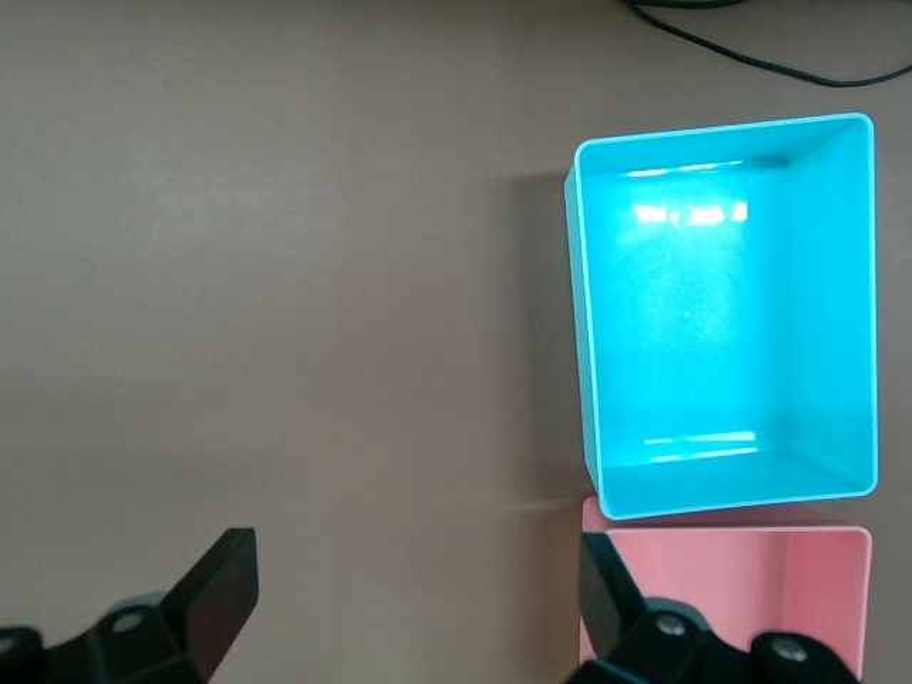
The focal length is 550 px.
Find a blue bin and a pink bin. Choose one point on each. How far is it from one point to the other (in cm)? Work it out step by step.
Blue bin: pixel (723, 241), depth ≈ 54.4 cm
Pink bin: pixel (764, 569), depth ≈ 57.2 cm
Difference across the image ≈ 34.3 cm
Depth difference = 57.2 − 54.4 = 2.8 cm
Straight-line distance = √(difference across the image² + depth difference²) = √(34.3² + 2.8²) = 34.4 cm
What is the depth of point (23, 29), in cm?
52.6
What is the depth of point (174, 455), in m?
0.56
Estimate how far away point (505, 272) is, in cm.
54.9
